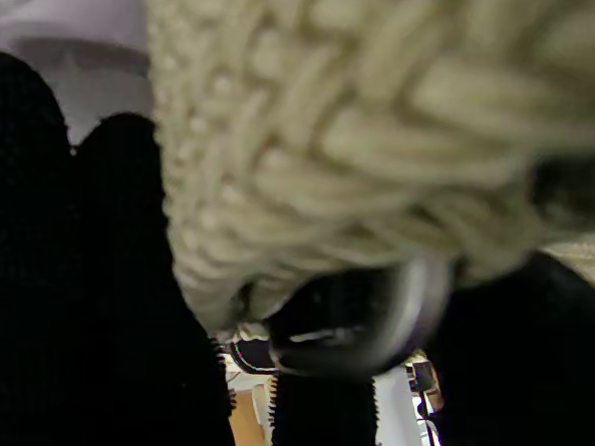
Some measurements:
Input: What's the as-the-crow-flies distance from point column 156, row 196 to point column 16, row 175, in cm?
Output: about 1.8 centimeters
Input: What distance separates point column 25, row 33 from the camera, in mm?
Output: about 63 millimeters
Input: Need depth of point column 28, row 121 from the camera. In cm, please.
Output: about 6.2 centimeters
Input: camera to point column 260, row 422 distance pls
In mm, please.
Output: about 1097 millimeters
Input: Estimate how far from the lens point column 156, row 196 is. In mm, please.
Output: about 69 millimeters
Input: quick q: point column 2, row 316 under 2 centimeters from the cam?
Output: nope
